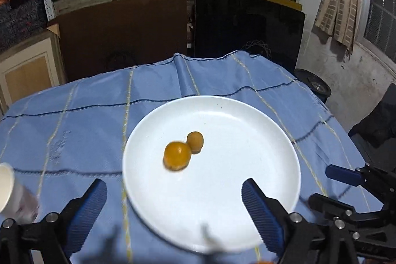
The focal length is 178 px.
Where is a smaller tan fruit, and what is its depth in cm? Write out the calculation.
Position in the image: (195, 141)
Edge pixels: (195, 131), (195, 153)
Size in the image = 153 - 131 = 22 px
Real size: about 3.3 cm
Distance from the camera = focal length * real size / size in the image = 178 * 3.3 / 22 = 26.7 cm
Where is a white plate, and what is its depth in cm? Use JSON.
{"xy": [234, 217], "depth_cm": 20.0}
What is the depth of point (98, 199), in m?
0.100
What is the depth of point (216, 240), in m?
0.177
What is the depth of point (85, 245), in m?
0.175
